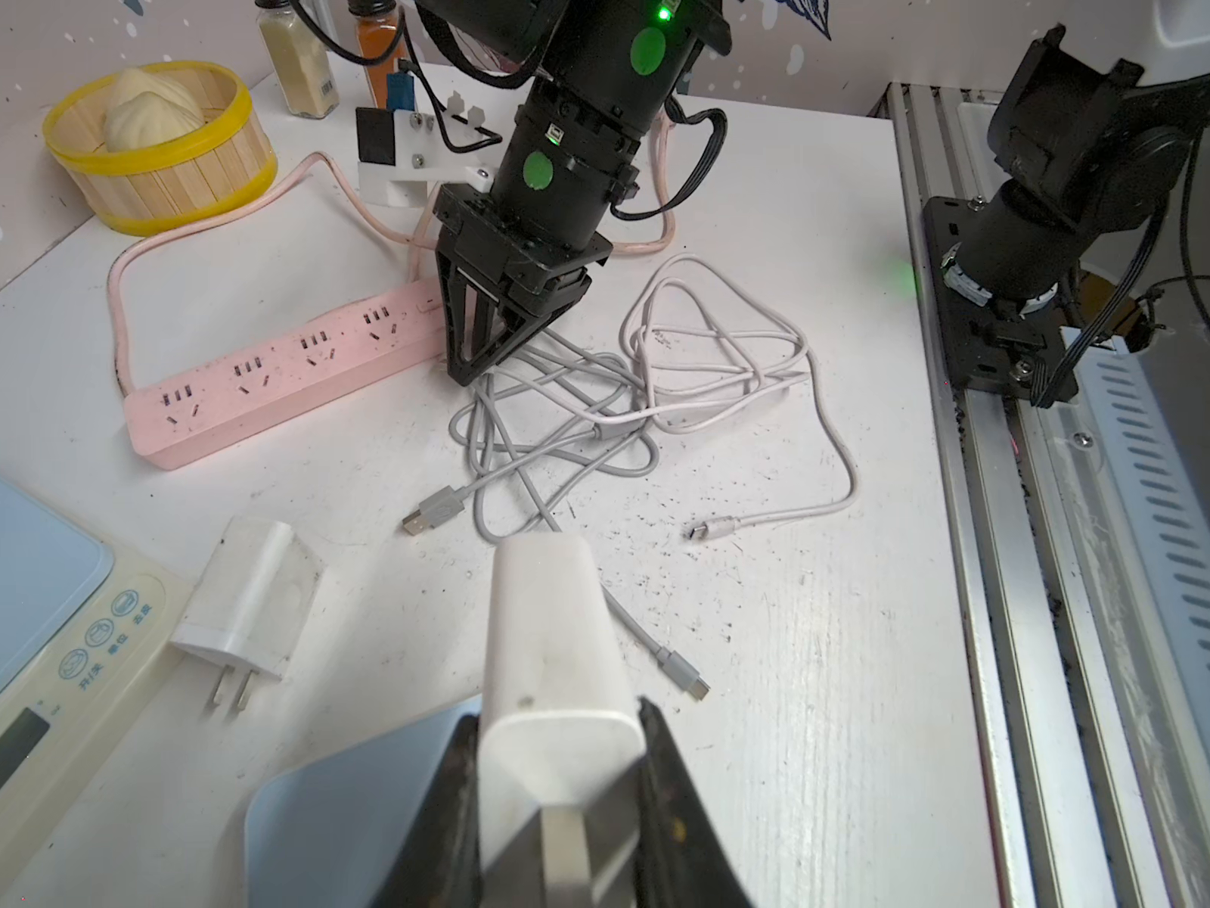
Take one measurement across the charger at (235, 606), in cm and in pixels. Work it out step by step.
Actual size ≈ 5.3 cm
Endpoints: (196, 588), (299, 637)
Size in pixels = √((299 - 196)² + (637 - 588)²) = 114 px
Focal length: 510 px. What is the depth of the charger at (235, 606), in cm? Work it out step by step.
Distance from the camera = focal length × actual size / size in pixels = 510 × 5.3 / 114 = 23.7 cm
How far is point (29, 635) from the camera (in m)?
0.235
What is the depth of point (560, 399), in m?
0.336
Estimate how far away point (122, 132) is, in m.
0.403
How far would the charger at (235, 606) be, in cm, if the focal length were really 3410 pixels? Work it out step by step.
Distance from the camera = focal length × actual size / size in pixels = 3410 × 5.3 / 114 = 158.5 cm
